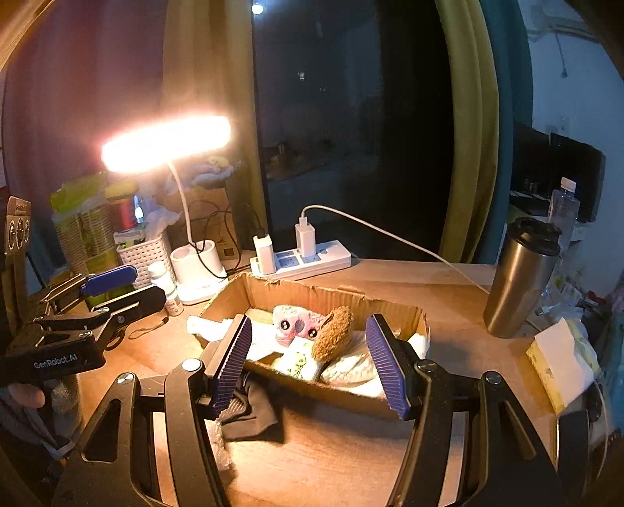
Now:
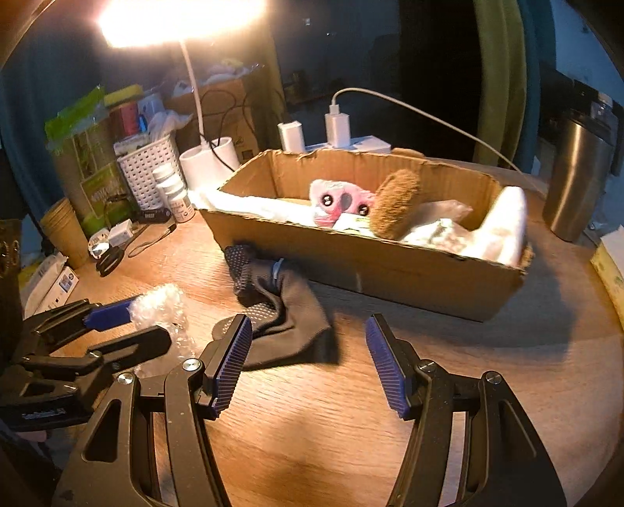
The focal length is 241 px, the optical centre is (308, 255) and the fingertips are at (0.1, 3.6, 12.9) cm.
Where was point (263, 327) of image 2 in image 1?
[235, 416]
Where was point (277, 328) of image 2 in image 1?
[245, 417]
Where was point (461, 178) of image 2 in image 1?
[393, 310]
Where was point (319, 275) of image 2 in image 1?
[274, 384]
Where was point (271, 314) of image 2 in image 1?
[241, 408]
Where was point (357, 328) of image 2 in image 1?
[299, 421]
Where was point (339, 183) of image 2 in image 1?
[296, 309]
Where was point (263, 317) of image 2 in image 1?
[235, 410]
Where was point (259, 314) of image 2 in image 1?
[233, 407]
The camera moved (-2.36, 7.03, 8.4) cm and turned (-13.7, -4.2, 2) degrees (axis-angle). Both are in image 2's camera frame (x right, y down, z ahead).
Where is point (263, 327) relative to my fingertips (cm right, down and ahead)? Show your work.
Same point in image 1: (235, 416)
Lens distortion: too large to triangulate
Depth by eye ≈ 17.0 cm
Right of the camera ≈ -3.3 cm
Down from the camera ≈ 5.3 cm
From the fingertips = (right, down, depth) - fingertips = (-3.3, 5.3, 17.0) - (0.1, 3.6, 12.9) = (-3.4, 1.7, 4.1) cm
If I closed now, would that point be between the fingertips? no
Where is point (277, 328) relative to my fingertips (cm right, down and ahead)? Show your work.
Same point in image 1: (245, 417)
Lens distortion: too large to triangulate
Depth by eye ≈ 17.2 cm
Right of the camera ≈ -2.2 cm
Down from the camera ≈ 5.4 cm
From the fingertips = (right, down, depth) - fingertips = (-2.2, 5.4, 17.2) - (0.1, 3.6, 12.9) = (-2.3, 1.8, 4.3) cm
If I closed now, would that point be between the fingertips? no
